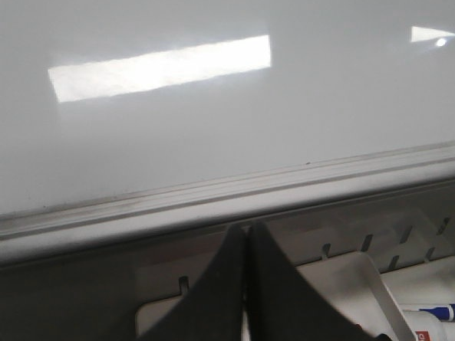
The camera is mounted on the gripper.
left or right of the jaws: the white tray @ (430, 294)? right
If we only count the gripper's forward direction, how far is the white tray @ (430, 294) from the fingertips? 20.2 centimetres
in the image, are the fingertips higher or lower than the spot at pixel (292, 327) higher
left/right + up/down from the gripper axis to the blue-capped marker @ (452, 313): right: 19.2 centimetres, down: 19.7 centimetres
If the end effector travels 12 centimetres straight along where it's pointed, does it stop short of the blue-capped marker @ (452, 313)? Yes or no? yes
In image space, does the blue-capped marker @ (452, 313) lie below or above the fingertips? below
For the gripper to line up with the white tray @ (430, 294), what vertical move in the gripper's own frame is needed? down: 19.8 centimetres
